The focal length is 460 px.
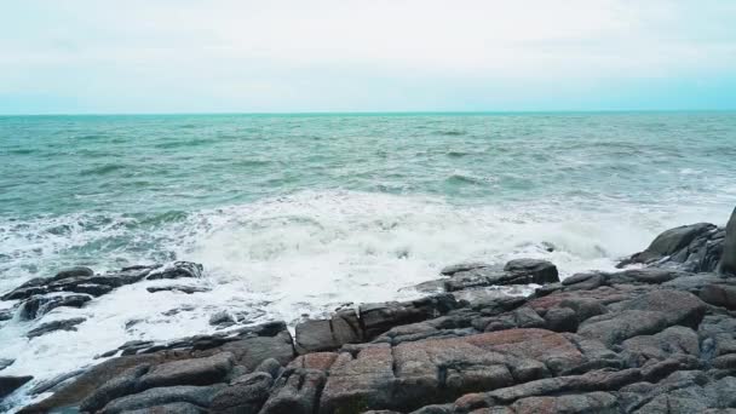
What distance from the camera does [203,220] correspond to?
1884 centimetres

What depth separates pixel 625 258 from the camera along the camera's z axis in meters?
14.2

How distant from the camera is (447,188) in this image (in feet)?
80.0

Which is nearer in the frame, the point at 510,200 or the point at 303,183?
the point at 510,200

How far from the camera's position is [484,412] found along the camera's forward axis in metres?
5.38

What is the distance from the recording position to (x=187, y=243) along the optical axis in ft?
53.8

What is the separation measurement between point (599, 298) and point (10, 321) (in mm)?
13071

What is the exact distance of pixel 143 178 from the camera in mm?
27953

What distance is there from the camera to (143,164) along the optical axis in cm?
3366

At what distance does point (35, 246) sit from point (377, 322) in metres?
13.9

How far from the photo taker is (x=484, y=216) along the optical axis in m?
18.7

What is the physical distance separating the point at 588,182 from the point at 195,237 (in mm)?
20731

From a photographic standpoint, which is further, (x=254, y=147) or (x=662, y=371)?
(x=254, y=147)

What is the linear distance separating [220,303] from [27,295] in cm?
513

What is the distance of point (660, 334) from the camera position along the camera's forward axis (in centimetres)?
692

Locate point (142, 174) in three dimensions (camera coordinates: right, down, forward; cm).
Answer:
(-1443, -205, 2912)

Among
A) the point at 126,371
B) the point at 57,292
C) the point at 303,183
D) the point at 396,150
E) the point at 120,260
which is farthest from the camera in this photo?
the point at 396,150

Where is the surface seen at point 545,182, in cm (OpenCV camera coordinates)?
(992, -139, 2548)

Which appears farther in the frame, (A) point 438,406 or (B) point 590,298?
(B) point 590,298

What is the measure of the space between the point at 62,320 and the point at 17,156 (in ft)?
118

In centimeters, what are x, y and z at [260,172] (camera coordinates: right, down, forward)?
(-706, -227, 3002)

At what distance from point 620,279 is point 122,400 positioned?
1011cm

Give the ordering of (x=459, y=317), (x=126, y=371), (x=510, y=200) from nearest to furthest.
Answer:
(x=126, y=371) → (x=459, y=317) → (x=510, y=200)
